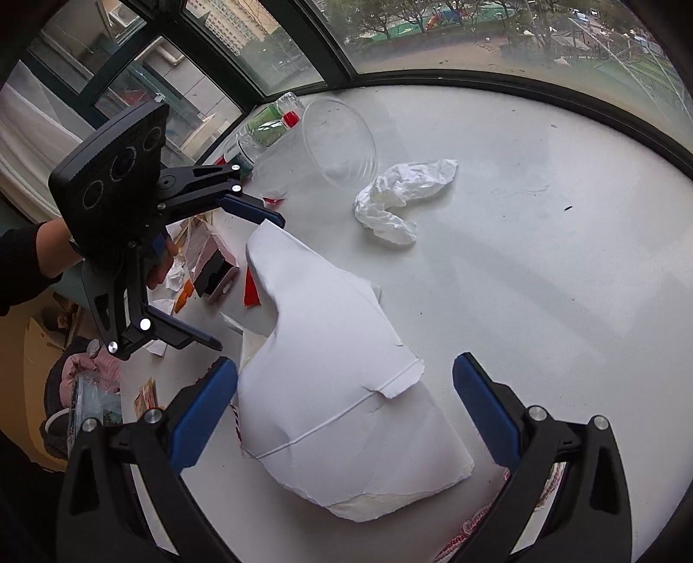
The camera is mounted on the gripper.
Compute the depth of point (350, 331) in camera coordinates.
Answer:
Maybe 11.1 centimeters.
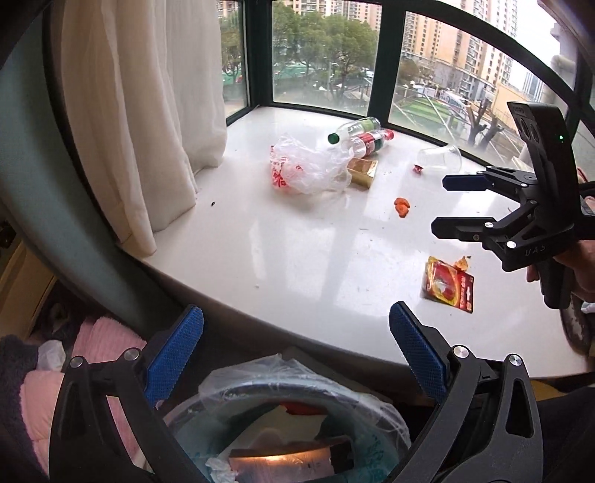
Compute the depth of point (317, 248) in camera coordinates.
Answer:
Maybe 39.1 centimeters.
